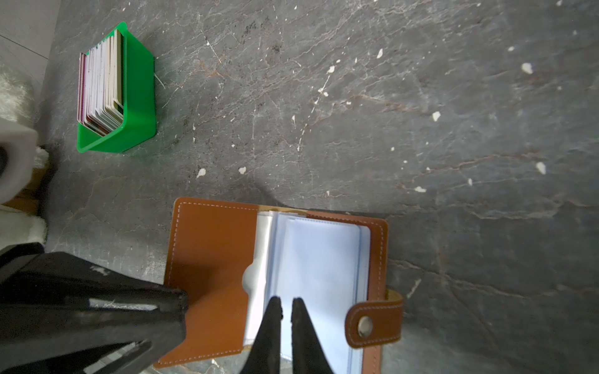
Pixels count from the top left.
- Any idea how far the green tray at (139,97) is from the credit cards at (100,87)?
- About 36 mm
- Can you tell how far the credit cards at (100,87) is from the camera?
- About 229 mm
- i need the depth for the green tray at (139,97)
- About 243 mm
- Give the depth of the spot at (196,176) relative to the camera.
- About 222 mm
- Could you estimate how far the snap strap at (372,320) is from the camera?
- About 98 mm
